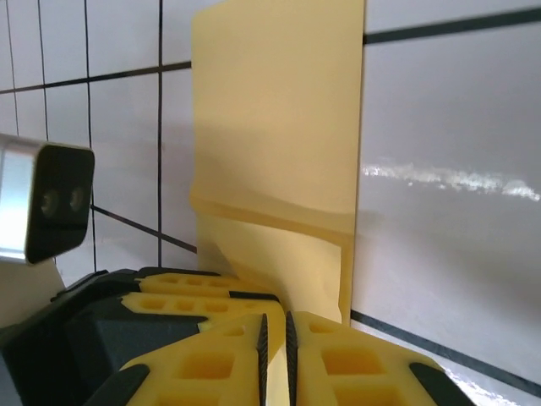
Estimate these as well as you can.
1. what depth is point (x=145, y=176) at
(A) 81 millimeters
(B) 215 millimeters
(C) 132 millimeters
(B) 215 millimeters
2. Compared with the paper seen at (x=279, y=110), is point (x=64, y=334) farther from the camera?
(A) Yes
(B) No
(B) No
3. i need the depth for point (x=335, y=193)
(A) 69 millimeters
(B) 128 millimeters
(B) 128 millimeters
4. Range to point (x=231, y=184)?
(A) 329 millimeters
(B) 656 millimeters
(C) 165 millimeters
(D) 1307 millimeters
(C) 165 millimeters
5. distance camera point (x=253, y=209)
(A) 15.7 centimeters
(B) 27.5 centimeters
(A) 15.7 centimeters
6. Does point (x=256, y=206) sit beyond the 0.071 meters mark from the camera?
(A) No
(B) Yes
(B) Yes
